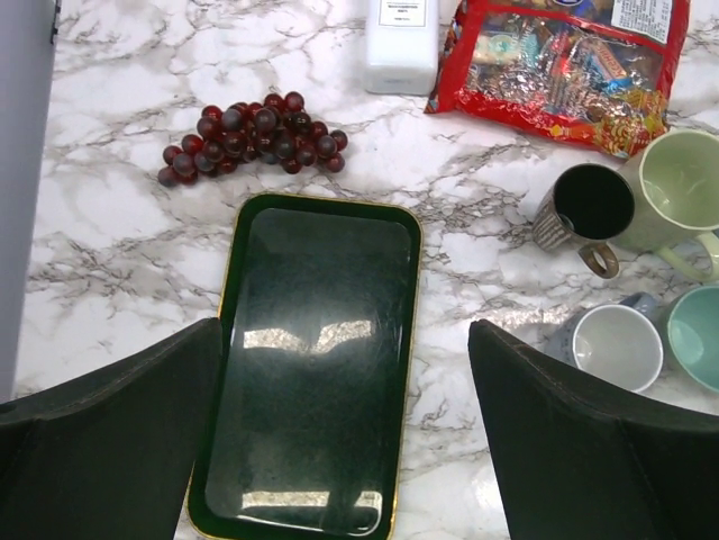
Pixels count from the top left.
Question: How far must I push the gripper forward so the fingertips line up with the mug at <588, 207> in m? No need to be exact. Leave out the unit.
Answer: 0.22

Question: Say whether the arm needs to shift left or right to align with the teal cup.
Answer: right

Question: By how much, and which way, is the mug at <588, 207> off to the side of the gripper in m? No need to be exact. Leave out the unit. Use signs: + is right.
Answer: 0.21

Question: how far forward must the claw go to be level with the teal cup
In m, please. No need to be exact. Leave out the unit.
Answer: 0.15

